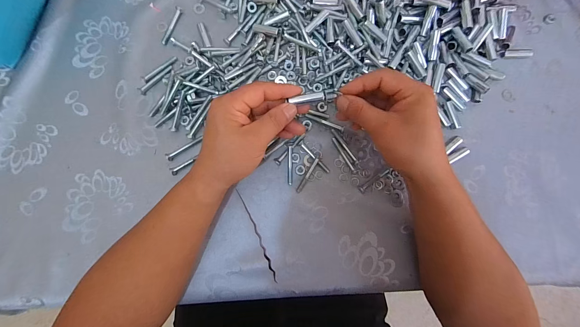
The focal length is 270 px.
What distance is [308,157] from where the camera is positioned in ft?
1.187

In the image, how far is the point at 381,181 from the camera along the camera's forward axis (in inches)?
14.09

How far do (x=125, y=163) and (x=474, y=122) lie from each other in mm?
480

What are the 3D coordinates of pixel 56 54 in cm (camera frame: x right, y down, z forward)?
(-32.3, -15.0, 37.4)

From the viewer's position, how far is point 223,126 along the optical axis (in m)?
0.261

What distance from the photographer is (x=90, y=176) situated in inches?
13.93

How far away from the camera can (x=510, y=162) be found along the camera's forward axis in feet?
1.224

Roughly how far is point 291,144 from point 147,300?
0.773ft

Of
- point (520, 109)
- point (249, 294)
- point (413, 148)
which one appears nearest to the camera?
point (413, 148)

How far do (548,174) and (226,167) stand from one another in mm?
433

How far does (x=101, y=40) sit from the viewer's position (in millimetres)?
380

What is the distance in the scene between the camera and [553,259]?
35.8cm

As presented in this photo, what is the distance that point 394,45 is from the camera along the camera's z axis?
14.99 inches

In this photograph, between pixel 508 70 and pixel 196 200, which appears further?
pixel 508 70

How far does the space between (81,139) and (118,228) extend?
5.11 inches

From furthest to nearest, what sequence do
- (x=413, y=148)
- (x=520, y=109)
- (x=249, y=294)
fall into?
(x=520, y=109)
(x=249, y=294)
(x=413, y=148)

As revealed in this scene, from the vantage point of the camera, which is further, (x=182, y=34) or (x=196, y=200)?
(x=182, y=34)

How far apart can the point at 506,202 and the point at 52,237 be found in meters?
0.601

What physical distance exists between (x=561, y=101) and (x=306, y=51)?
1.232 feet

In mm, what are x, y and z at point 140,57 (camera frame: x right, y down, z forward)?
(-207, -146, 374)

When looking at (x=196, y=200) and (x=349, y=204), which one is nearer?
(x=196, y=200)

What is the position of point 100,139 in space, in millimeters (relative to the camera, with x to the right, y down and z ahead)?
(-251, -32, 359)

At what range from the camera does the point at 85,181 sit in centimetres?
35.2
